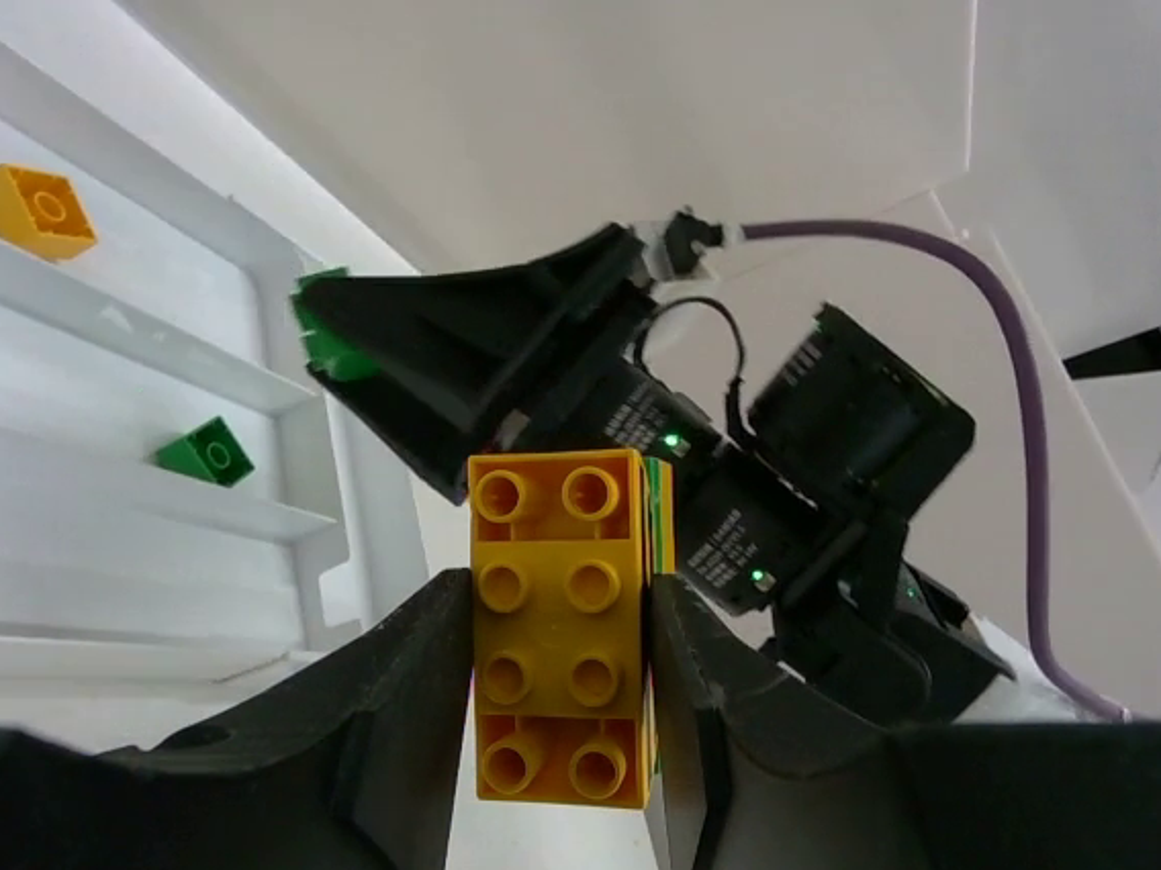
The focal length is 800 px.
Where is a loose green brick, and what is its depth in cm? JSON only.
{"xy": [205, 452], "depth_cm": 37.4}
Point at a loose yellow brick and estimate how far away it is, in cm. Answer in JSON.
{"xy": [35, 207], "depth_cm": 33.3}
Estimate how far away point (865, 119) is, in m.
0.771
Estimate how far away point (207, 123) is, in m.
0.517
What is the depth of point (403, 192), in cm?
71.7
